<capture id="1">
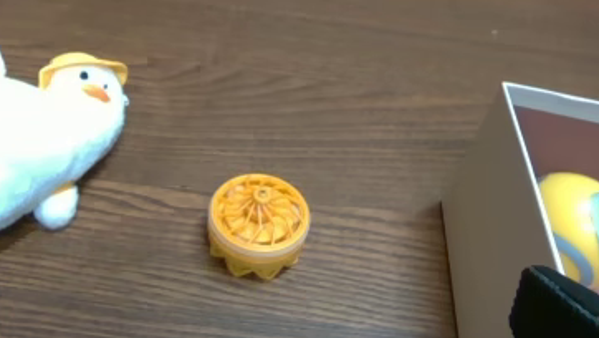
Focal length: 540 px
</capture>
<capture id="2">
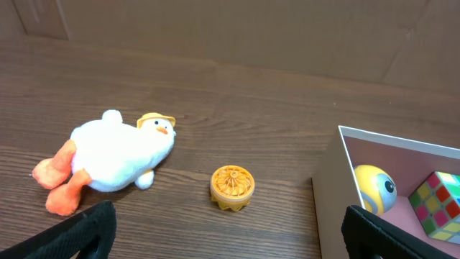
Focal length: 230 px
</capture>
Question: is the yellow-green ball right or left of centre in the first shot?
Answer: Right.

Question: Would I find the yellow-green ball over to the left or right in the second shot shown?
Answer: Right.

